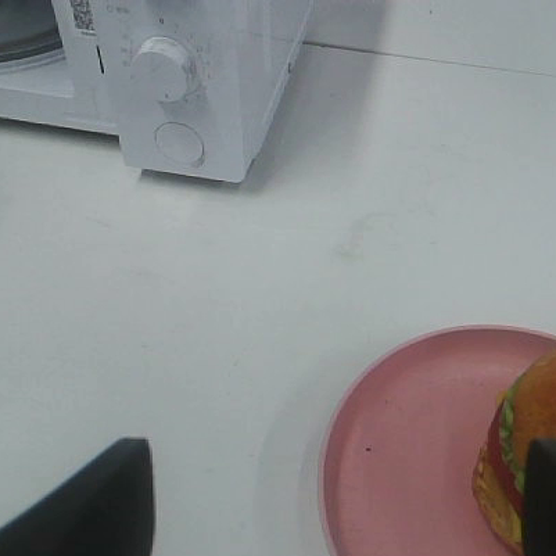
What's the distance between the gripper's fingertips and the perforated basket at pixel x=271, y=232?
No perforated basket in view

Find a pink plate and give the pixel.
x=402, y=513

